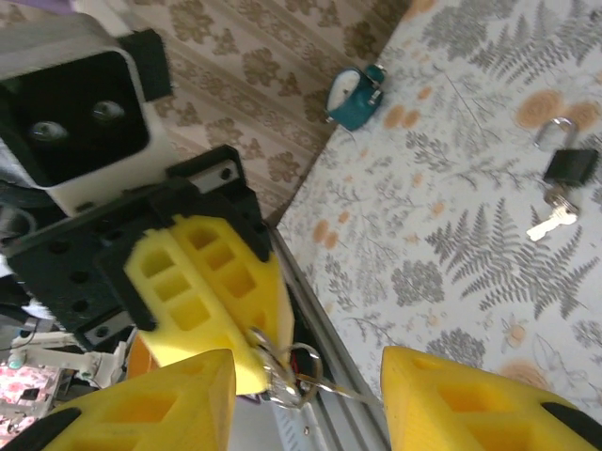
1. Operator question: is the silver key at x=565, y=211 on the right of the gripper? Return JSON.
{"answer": true}
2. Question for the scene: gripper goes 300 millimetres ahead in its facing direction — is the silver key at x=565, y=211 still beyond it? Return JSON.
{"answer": false}
